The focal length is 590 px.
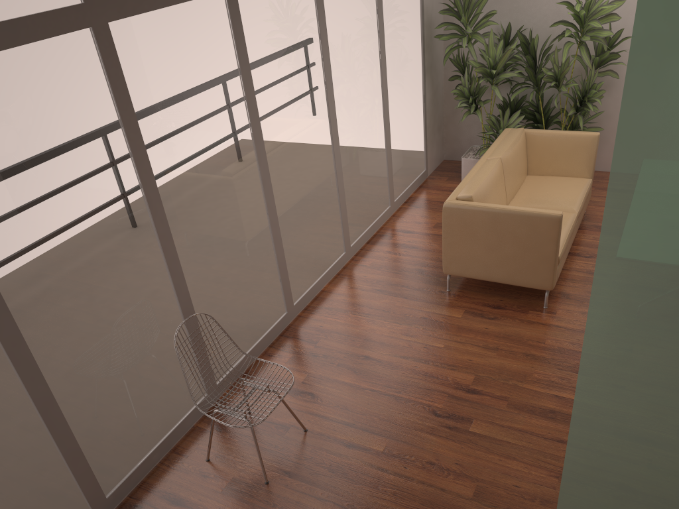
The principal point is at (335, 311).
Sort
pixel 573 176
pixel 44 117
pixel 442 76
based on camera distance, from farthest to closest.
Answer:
1. pixel 442 76
2. pixel 573 176
3. pixel 44 117

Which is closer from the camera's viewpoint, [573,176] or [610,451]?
[610,451]

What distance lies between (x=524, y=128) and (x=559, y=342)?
243 centimetres

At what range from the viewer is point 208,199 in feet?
11.8

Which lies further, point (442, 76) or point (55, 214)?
point (442, 76)

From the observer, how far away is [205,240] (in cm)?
365

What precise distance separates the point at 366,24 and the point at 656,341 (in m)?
3.94

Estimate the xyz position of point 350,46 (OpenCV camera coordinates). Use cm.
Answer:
(13, -216, 477)

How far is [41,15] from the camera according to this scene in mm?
2458

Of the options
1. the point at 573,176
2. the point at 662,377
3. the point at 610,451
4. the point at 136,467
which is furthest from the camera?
the point at 573,176

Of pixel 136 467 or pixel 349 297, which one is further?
pixel 349 297

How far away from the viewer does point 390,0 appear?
17.2 ft

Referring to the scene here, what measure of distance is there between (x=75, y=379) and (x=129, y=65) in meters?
1.59

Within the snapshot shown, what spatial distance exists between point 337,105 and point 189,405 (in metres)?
2.65

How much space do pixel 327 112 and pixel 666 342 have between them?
335cm

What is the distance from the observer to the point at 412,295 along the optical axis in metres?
4.89

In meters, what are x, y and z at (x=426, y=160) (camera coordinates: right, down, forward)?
(1.05, -1.74, 6.74)

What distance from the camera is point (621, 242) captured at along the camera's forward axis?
6.20 ft

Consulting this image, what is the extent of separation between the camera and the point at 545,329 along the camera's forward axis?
4.31 meters

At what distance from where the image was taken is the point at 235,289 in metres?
4.01

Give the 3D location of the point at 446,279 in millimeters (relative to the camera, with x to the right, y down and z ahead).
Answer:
(957, -275, 5031)

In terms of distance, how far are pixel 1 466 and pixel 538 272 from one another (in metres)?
3.64

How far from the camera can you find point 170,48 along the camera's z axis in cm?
311
